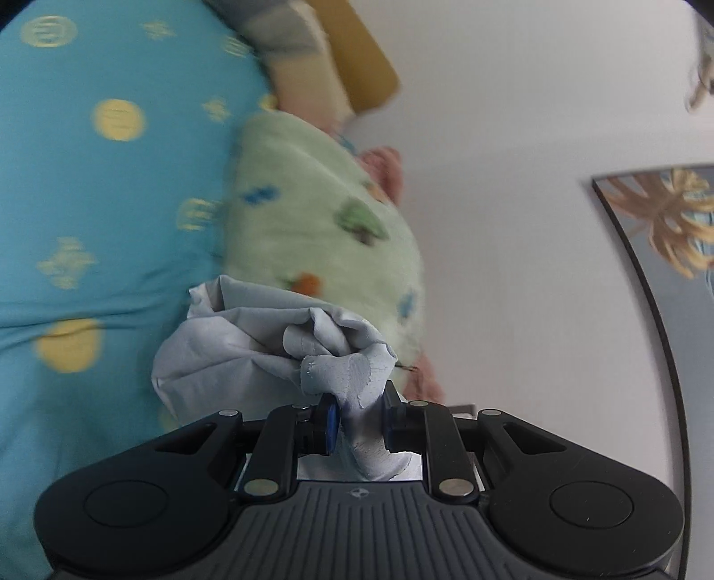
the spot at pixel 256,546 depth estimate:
0.043 meters
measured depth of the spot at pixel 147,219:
0.333 meters
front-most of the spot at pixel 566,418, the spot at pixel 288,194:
the spot at pixel 288,194
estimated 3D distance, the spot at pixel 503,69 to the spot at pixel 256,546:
1.291 meters
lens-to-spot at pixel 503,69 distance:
0.847 meters
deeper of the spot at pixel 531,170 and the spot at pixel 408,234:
the spot at pixel 531,170
